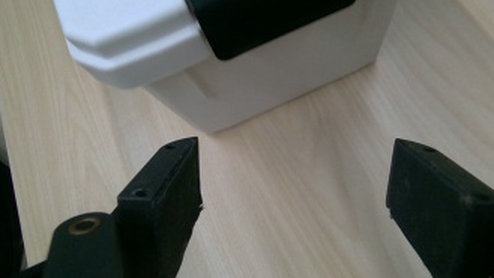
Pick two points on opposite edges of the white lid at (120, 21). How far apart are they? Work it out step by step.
True size ≈ 5.4 cm
Opposite edges: (60, 21), (195, 21)
Size in pixels = 195 - 60 = 135 px
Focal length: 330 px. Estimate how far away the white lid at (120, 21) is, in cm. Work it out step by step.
Distance = focal length · true size / size in pixels = 330 · 5.4 / 135 = 13.2 cm
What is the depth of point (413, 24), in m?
0.267
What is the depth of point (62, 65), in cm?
31.1
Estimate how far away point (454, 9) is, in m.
0.265
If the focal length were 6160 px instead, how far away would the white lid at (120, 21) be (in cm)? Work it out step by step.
Distance = focal length · true size / size in pixels = 6160 · 5.4 / 135 = 246.4 cm
